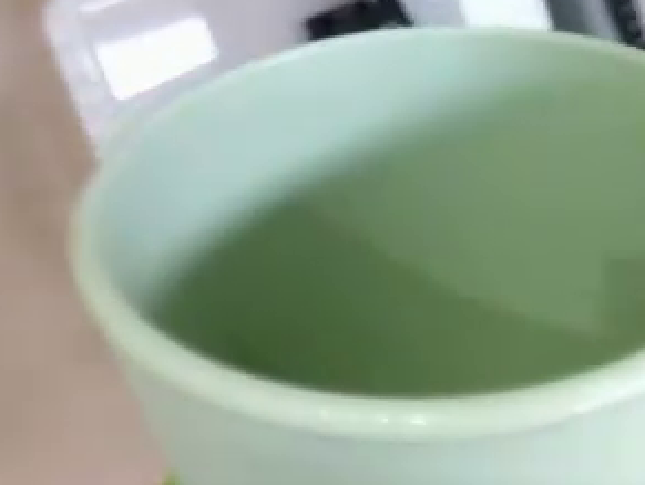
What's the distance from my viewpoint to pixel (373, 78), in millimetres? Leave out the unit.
117
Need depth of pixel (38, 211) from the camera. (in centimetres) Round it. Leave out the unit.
31
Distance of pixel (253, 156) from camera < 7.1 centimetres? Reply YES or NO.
NO
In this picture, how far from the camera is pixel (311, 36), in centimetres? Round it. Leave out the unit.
36
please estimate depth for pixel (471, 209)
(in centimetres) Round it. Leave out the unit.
13
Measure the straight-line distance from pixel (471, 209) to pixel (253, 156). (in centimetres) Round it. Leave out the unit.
4
